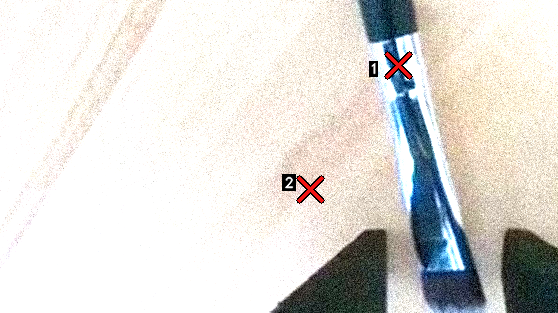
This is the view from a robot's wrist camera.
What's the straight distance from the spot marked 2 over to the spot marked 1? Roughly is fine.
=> Measured in 3D, the distance from the spot marked 2 to the spot marked 1 is 26 millimetres.
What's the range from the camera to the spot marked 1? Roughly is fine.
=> The estimated depth of the spot marked 1 from the camera is 91 millimetres.
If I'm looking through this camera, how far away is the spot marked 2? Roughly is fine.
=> Relative to the camera, the spot marked 2 sits at a depth of 102 millimetres.
